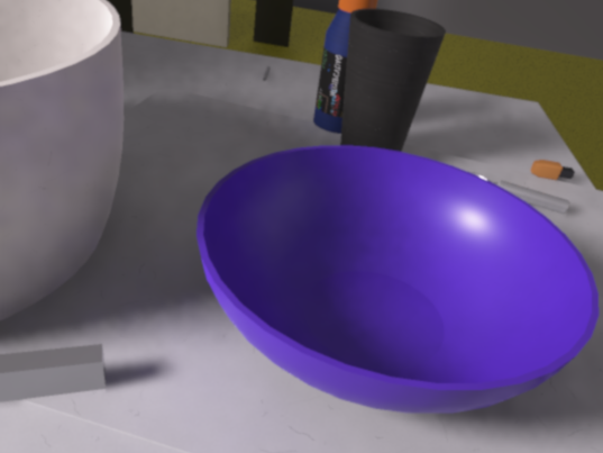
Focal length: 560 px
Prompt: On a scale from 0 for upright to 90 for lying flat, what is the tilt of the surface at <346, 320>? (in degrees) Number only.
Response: 90

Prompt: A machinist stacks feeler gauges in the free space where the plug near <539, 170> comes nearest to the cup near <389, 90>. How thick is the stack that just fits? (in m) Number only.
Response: 0.115

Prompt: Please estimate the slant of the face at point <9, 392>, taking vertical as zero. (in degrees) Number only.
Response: 0

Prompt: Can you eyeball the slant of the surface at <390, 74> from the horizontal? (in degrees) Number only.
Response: 84

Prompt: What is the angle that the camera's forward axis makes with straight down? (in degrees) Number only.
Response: 57

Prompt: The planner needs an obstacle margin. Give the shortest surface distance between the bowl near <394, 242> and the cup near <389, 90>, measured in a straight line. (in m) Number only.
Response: 0.078

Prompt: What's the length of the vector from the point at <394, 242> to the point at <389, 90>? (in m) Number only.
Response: 0.123

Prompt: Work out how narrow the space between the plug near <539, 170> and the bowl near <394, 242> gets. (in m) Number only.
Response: 0.168

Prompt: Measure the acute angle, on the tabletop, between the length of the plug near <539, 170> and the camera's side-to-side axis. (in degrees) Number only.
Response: 7

